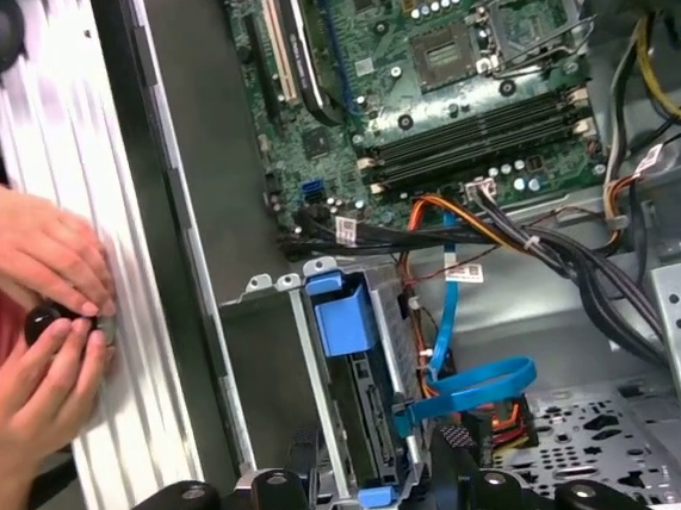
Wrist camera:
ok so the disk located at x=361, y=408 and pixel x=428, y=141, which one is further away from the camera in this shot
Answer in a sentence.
In this photo, of the disk located at x=361, y=408 and pixel x=428, y=141, the more distant one is pixel x=428, y=141.
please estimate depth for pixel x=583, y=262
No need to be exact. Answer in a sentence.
The depth of pixel x=583, y=262 is 26 cm.
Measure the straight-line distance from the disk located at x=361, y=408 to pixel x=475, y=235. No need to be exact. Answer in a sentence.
Measured in 3D, the distance from the disk located at x=361, y=408 to pixel x=475, y=235 is 13 cm.
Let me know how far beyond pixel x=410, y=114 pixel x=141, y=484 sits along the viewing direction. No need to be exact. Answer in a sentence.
With pixel x=410, y=114 set to zero depth, pixel x=141, y=484 sits at 10 cm.
